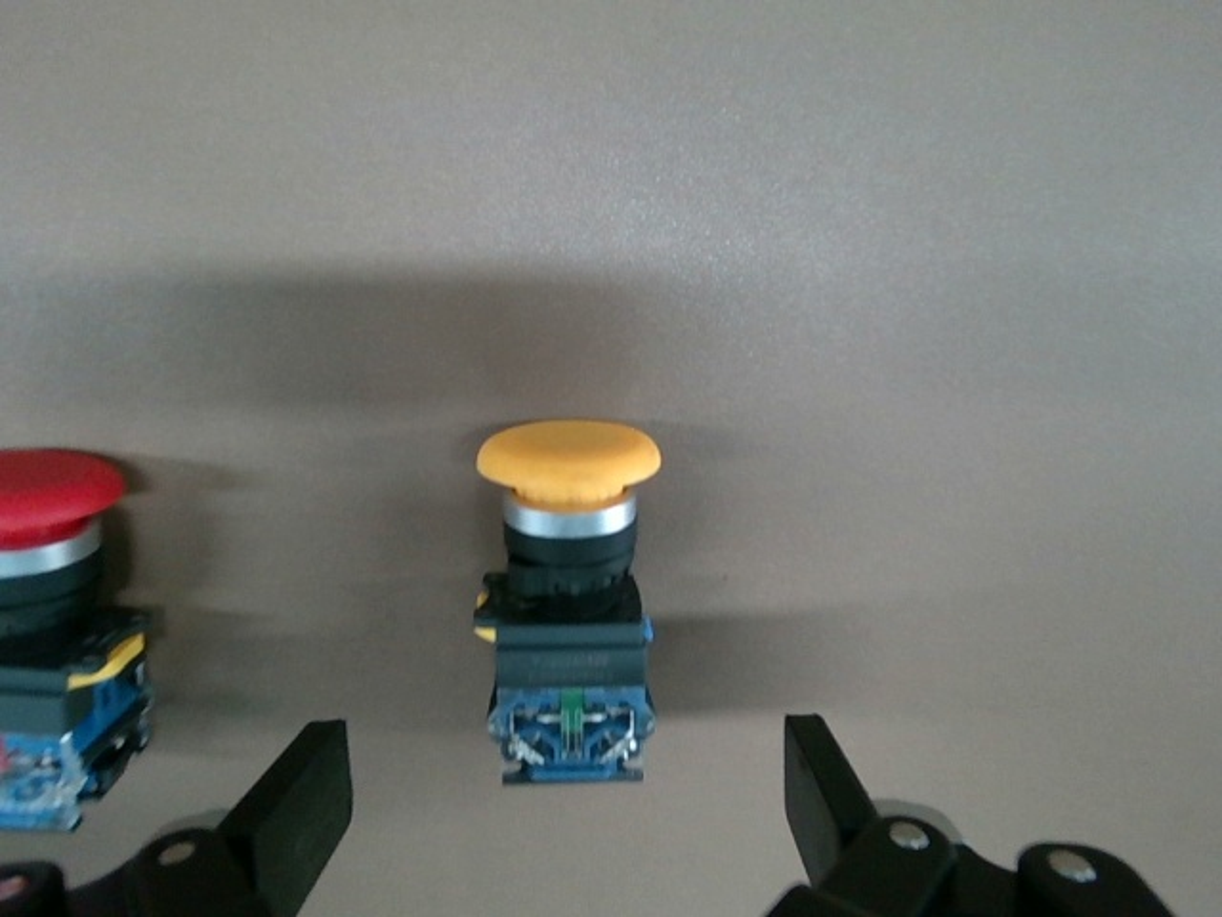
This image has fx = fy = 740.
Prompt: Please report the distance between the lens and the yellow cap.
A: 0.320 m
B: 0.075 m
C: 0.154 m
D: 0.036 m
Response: C

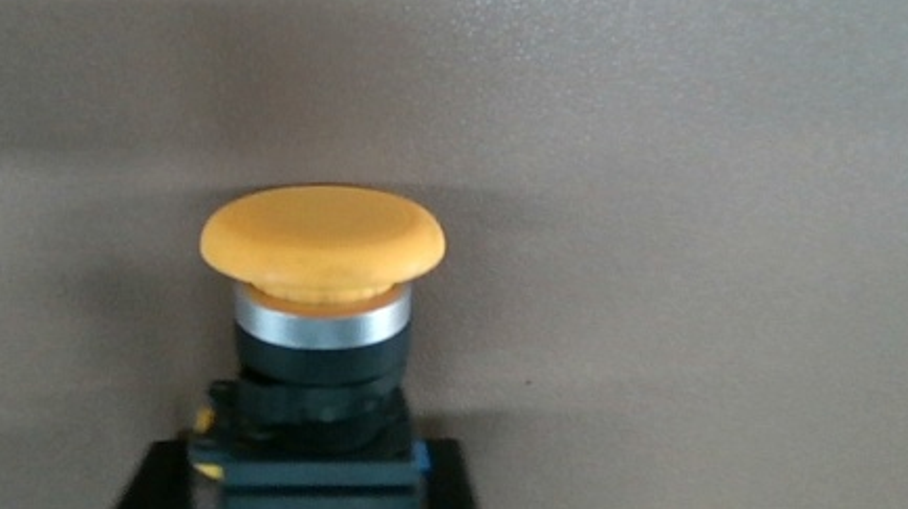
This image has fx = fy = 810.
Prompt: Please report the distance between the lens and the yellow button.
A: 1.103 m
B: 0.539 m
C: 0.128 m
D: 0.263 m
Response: C

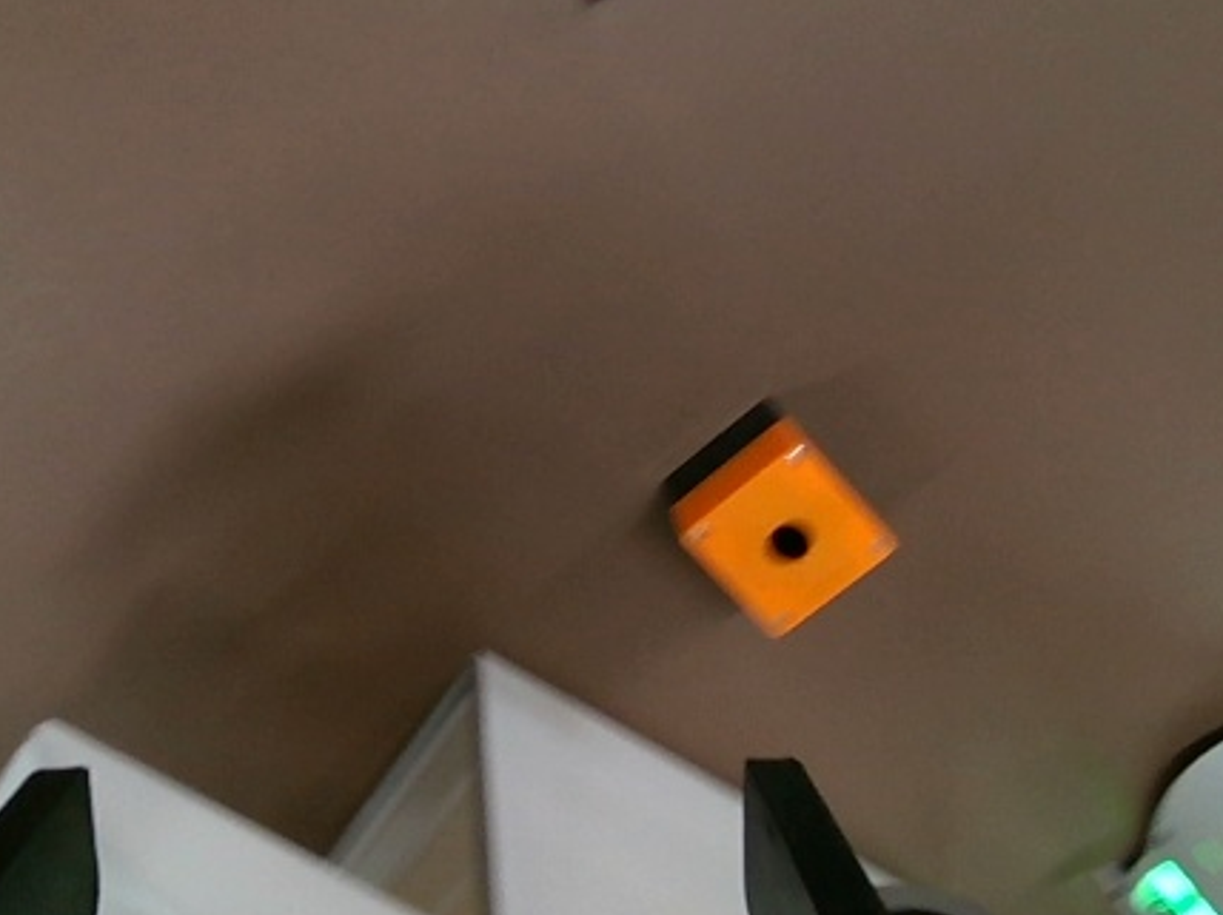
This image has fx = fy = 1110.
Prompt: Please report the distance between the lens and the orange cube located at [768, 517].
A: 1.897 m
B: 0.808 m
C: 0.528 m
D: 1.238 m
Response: C

